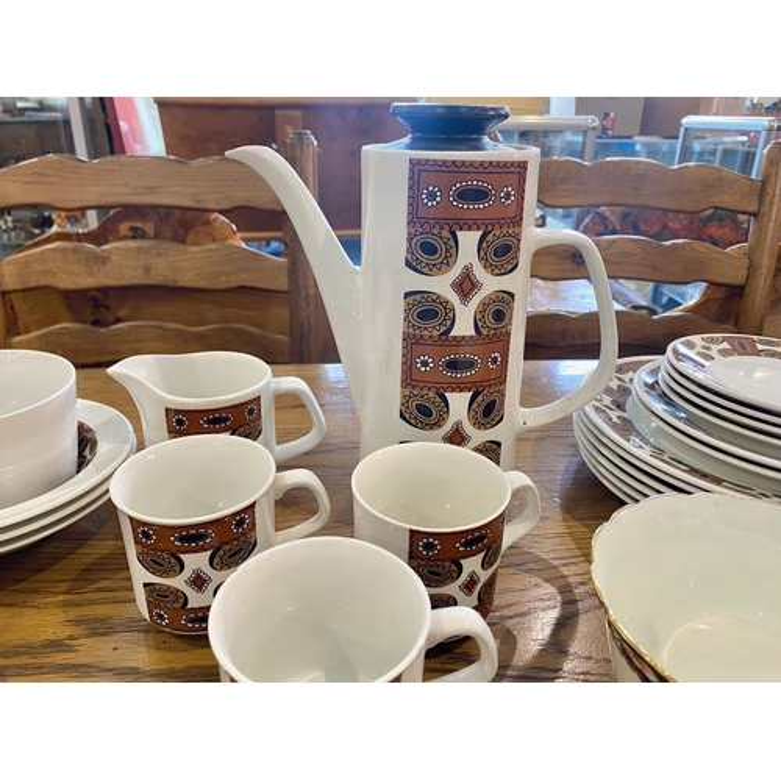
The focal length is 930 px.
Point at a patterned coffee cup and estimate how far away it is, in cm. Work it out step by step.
Location: (200, 520)
Opposite edges: (133, 586), (269, 453)
Size in the image = sqrt((269 - 133)**2 + (586 - 453)**2) = 190 px
Real size ~ 8.7 cm
Depth = focal length * real size / size in the image = 930 * 8.7 / 190 = 42.6 cm
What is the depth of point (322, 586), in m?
0.416
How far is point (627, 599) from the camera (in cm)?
43.3
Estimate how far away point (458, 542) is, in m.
0.405
